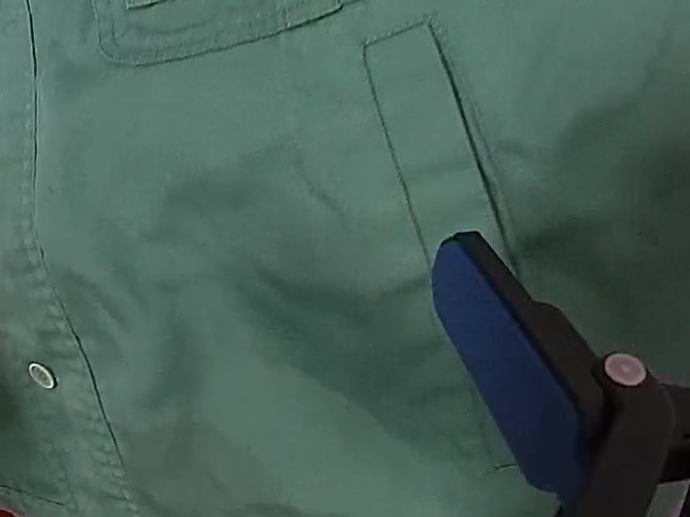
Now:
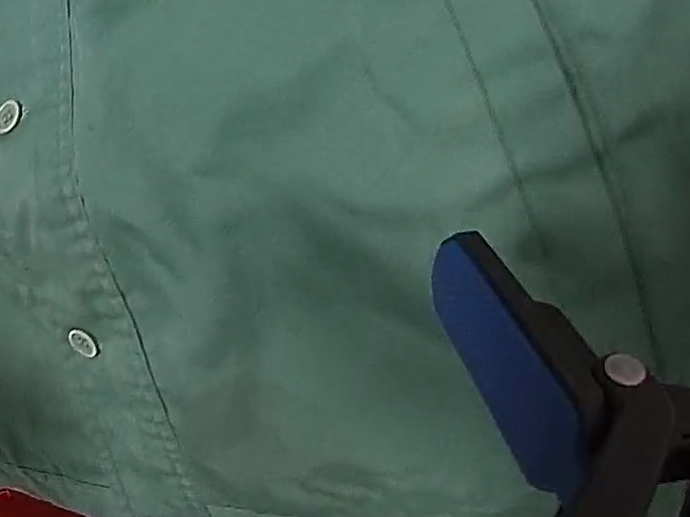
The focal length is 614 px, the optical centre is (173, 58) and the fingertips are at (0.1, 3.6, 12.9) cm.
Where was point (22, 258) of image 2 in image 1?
out of view
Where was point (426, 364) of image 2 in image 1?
[347, 420]
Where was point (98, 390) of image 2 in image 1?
[55, 418]
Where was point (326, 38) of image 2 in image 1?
[266, 130]
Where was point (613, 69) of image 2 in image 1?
[532, 181]
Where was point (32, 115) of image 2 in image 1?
out of view
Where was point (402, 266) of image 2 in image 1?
[326, 336]
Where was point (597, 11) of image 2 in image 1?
[522, 125]
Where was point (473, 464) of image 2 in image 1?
[388, 513]
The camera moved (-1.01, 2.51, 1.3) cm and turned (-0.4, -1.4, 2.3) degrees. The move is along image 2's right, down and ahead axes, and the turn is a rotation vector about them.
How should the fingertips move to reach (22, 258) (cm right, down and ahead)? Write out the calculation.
Match in image 1: out of view, so can't triangulate
Estimated depth ≈ 25.6 cm
Right of the camera ≈ -6.7 cm
Down from the camera ≈ 8.9 cm
From the fingertips = (right, down, depth) - fingertips = (-6.7, 8.9, 25.6) - (0.1, 3.6, 12.9) = (-6.8, 5.3, 12.7) cm
Between the fingers? no
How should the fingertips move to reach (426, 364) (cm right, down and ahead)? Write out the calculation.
Match in image 1: (347, 420)
Lens distortion: too large to triangulate
Estimated depth ≈ 15.6 cm
Right of the camera ≈ 7.6 cm
Down from the camera ≈ 9.2 cm
From the fingertips = (right, down, depth) - fingertips = (7.6, 9.2, 15.6) - (0.1, 3.6, 12.9) = (7.5, 5.6, 2.7) cm
Between the fingers? no
